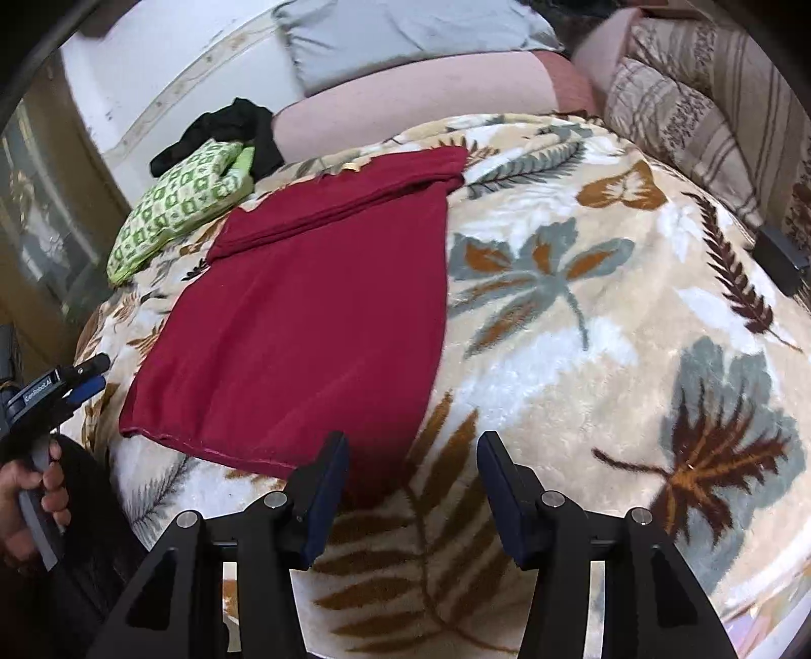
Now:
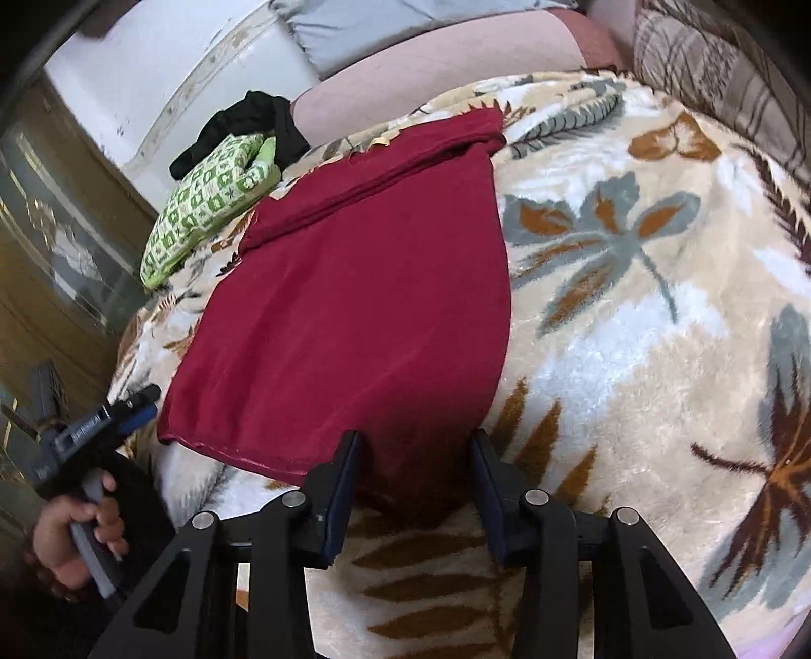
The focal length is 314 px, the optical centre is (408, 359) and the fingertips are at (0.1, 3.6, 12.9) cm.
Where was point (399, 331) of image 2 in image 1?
[351, 347]
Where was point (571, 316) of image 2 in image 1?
[495, 342]
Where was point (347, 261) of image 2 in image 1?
[310, 281]
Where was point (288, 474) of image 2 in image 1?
[248, 463]
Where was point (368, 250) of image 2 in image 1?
[329, 273]
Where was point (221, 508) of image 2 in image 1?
[183, 498]
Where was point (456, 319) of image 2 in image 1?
[399, 339]
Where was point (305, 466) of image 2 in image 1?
[263, 456]
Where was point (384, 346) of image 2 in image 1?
[337, 359]
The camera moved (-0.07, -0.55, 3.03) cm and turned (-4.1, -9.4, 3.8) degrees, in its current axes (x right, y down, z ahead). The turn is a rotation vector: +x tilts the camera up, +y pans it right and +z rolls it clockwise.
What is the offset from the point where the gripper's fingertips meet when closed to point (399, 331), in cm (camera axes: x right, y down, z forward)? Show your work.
Match in image 1: (351, 347)
Lens distortion: small
With the camera's turn undone = (351, 347) rotated by (4.1, 9.4, -3.8) degrees = (402, 327)
Parallax in y = 327 - 331 = -4 px, too small to triangulate
Depth by eye ≈ 17.0 cm
Right of the camera = (x - centre x) · depth / focal length = (399 - 408) · 17.0 / 314 = -0.5 cm
Down from the camera = (y - centre y) · depth / focal length = (331 - 359) · 17.0 / 314 = -1.5 cm
From the fingertips = (right, down, depth) - fingertips = (-0.5, -1.5, 17.0) - (0.1, 3.6, 12.9) = (-0.6, -5.1, 4.1) cm
Between the fingers? no
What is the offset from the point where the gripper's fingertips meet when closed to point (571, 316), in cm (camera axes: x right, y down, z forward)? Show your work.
Match in image 1: (495, 342)
Lens distortion: too large to triangulate
Depth by eye ≈ 13.6 cm
Right of the camera ≈ 7.9 cm
Down from the camera ≈ -2.1 cm
From the fingertips = (right, down, depth) - fingertips = (7.9, -2.1, 13.6) - (0.1, 3.6, 12.9) = (7.8, -5.7, 0.7) cm
Between the fingers? no
